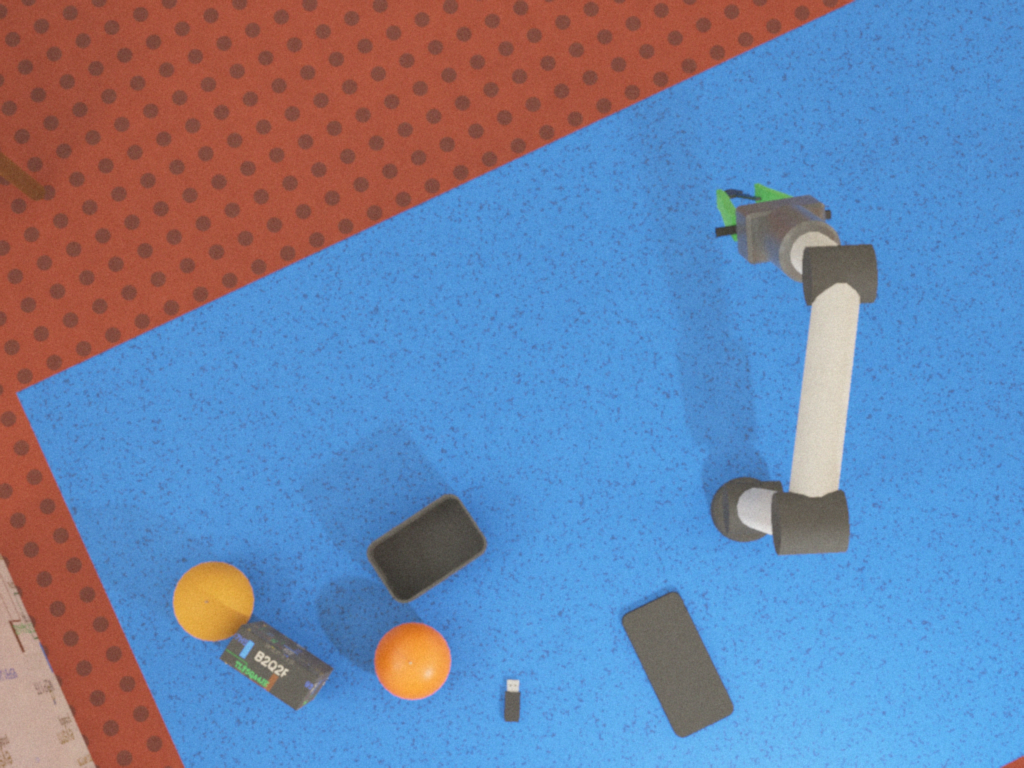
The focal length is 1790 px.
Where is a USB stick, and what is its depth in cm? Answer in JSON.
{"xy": [512, 702], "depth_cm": 187.5}
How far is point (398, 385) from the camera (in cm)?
191.7
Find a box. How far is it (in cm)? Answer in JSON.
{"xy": [276, 664], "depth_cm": 173.3}
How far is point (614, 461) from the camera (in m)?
1.909
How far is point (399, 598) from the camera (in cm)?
186.0
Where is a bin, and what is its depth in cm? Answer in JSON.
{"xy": [426, 548], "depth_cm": 189.6}
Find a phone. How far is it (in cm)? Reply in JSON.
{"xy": [677, 664], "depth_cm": 187.9}
